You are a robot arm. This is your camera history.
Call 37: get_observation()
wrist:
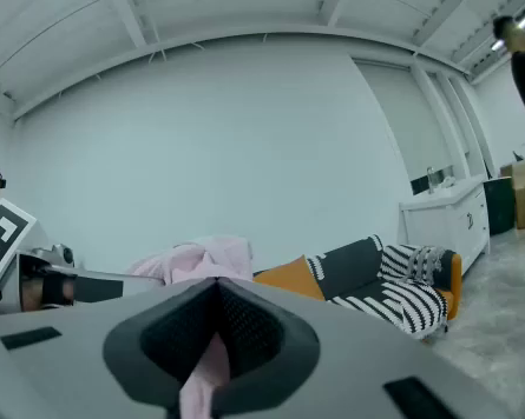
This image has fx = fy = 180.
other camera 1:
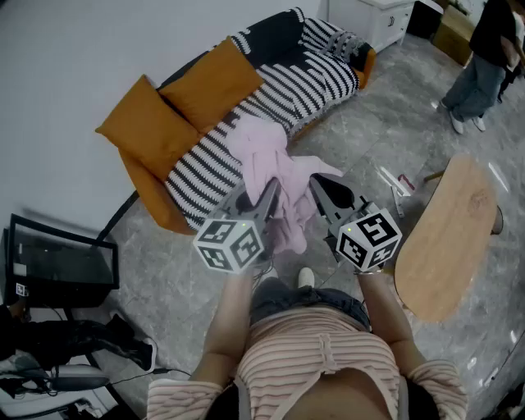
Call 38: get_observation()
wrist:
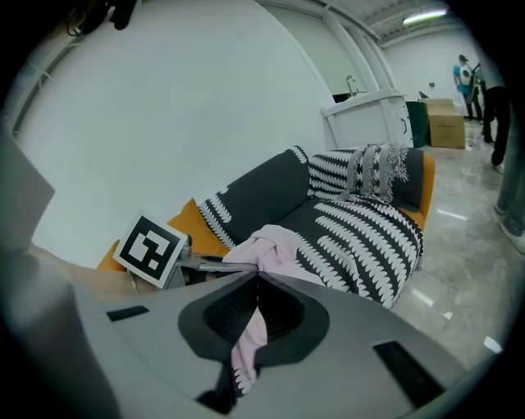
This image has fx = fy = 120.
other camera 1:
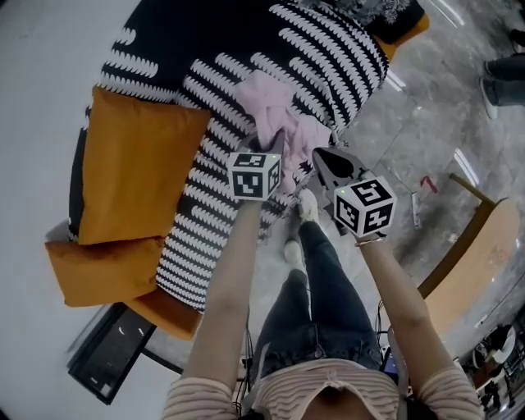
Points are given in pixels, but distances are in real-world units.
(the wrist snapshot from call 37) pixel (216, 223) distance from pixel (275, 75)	54 inches
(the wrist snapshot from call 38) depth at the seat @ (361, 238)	12 inches
